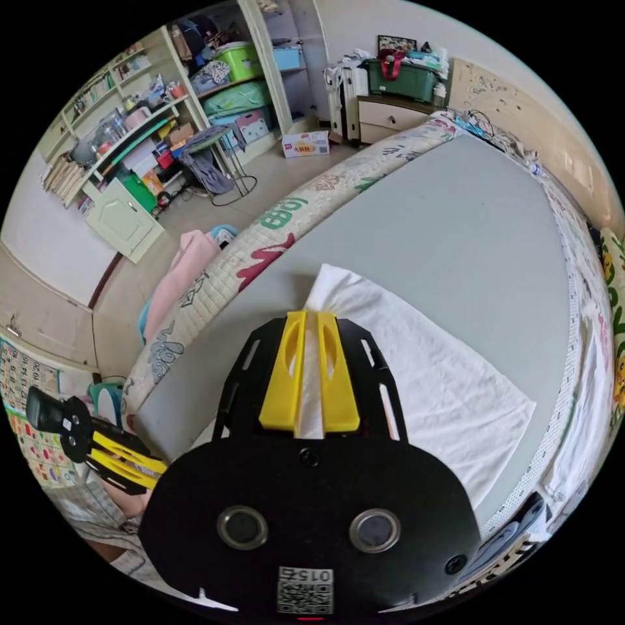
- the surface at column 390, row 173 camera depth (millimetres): 463
